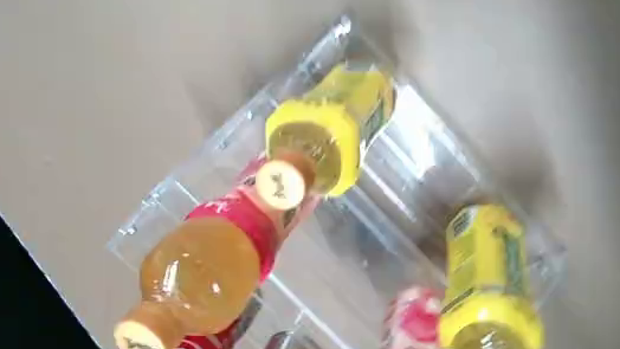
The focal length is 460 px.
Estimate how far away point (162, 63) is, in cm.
48.6
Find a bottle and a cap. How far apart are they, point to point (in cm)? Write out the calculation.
Bottle: pixel (201, 273), depth ≈ 25.4 cm
Cap: pixel (149, 327), depth ≈ 22.0 cm
Gap across the image ≈ 2.7 cm
Depth gap = 25.4 - 22.0 = 3.4 cm
Distance = √(gap across the image² + depth gap²) = √(2.7² + 3.4²) = 4.3 cm
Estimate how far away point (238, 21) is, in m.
0.442
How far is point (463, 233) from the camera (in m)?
0.420
